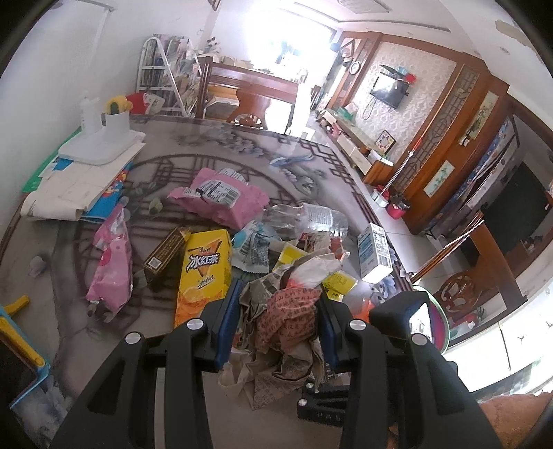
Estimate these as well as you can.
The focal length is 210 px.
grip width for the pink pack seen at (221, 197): 8.8 centimeters
